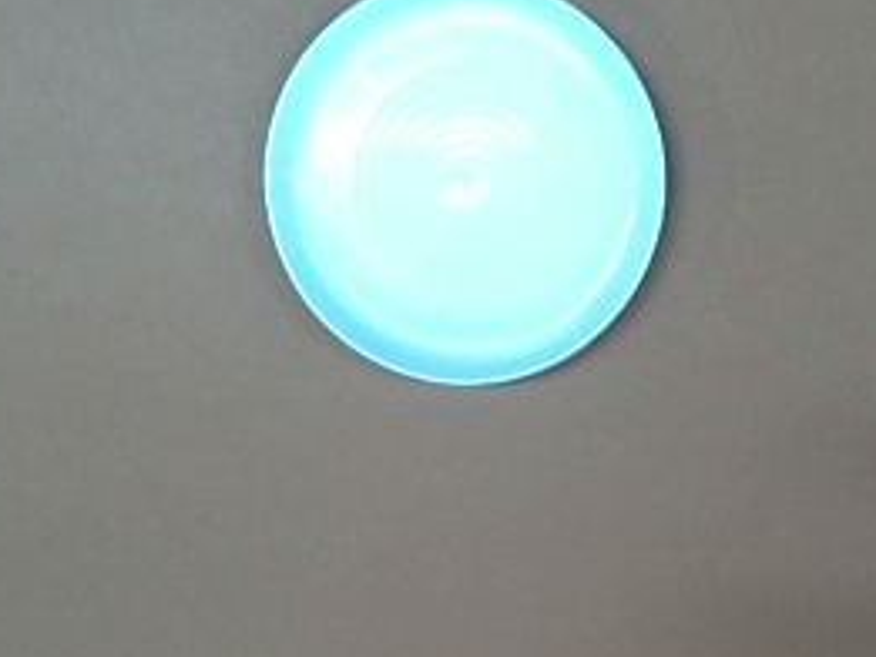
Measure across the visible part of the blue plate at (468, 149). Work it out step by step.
Physical span ≈ 18.2 cm
Edges: (266, 179), (662, 179)
Span in pixels = 662 - 266 = 396 px
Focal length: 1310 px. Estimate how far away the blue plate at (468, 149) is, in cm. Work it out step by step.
Depth = focal length × physical span / span in pixels = 1310 × 18.2 / 396 = 60.2 cm
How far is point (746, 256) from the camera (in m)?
0.61
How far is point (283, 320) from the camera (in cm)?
62.5
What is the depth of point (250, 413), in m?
0.63
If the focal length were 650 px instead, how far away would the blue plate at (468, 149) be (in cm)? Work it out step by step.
Depth = focal length × physical span / span in pixels = 650 × 18.2 / 396 = 29.9 cm
